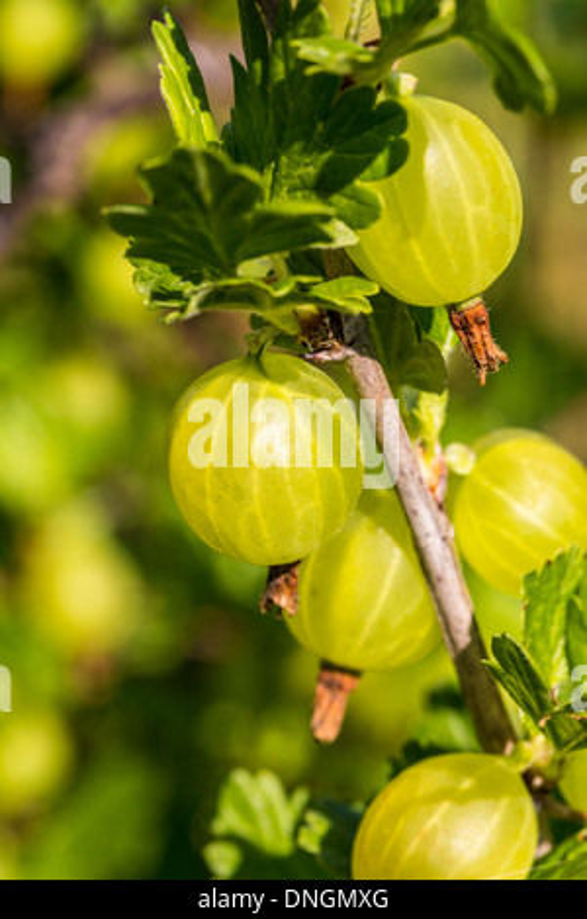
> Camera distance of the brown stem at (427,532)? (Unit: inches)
around 6.1 in
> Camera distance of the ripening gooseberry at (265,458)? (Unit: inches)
around 5.6 in
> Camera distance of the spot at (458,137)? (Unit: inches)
around 5.6 in
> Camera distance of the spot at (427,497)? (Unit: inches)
around 6.2 in
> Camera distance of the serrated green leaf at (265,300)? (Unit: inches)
around 5.6 in
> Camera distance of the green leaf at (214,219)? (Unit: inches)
around 5.3 in
